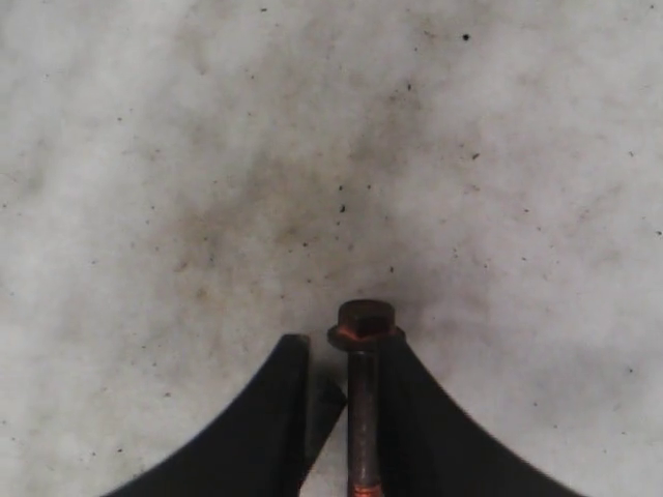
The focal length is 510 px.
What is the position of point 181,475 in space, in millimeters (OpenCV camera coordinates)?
(-18, 31, 63)

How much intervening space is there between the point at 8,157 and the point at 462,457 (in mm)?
142

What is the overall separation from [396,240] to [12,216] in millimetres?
109

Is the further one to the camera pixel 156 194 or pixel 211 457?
pixel 156 194

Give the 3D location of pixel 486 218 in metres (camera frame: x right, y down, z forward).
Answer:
(0.042, -0.002, 0.140)

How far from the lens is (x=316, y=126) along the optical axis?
0.465ft

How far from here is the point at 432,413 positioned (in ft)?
0.269

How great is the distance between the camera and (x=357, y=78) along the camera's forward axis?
0.141 metres

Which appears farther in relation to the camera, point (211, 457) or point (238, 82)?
point (238, 82)

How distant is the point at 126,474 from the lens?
0.486 ft

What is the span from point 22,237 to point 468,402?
13.4cm

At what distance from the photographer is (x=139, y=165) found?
144 mm

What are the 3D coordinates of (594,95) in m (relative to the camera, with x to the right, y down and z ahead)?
(0.070, -0.035, 0.138)

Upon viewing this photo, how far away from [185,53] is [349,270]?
76mm

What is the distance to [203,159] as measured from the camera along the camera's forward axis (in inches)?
5.65

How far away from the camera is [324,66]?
0.141m

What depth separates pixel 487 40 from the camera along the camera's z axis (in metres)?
0.139

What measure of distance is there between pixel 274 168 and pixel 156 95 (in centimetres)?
3.8

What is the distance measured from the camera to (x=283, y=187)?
0.468 feet

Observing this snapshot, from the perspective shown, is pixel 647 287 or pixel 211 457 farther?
pixel 647 287

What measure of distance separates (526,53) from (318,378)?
10.5 cm
